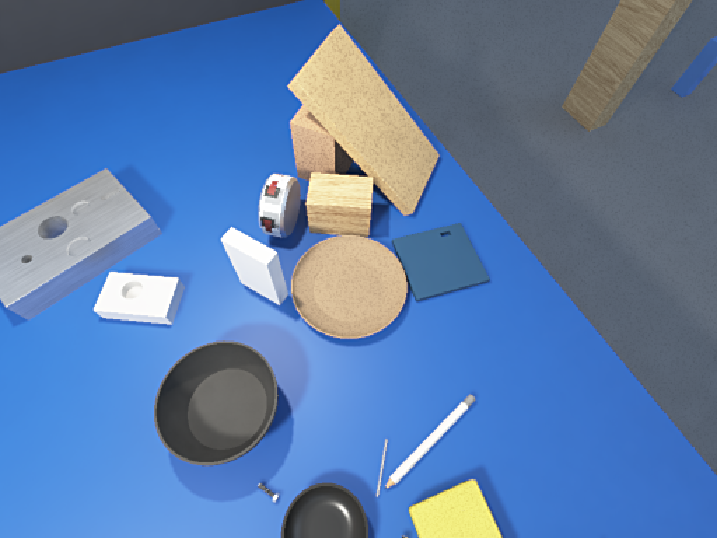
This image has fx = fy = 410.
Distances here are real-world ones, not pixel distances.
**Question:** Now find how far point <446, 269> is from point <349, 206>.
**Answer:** 16 cm

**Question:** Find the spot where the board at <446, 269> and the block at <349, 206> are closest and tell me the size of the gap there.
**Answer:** 3 cm

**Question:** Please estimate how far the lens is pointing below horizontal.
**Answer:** 61°

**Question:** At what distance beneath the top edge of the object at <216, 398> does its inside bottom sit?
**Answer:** 5 cm

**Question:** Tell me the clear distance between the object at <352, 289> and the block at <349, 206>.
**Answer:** 1 cm

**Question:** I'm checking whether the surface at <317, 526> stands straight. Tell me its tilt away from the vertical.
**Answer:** 90°

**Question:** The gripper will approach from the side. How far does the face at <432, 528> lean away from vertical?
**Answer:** 90°

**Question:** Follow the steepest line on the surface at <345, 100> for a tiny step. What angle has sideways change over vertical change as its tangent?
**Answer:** 47°

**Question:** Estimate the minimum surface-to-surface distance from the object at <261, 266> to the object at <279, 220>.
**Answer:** 5 cm

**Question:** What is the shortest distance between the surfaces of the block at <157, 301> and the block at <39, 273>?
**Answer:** 3 cm

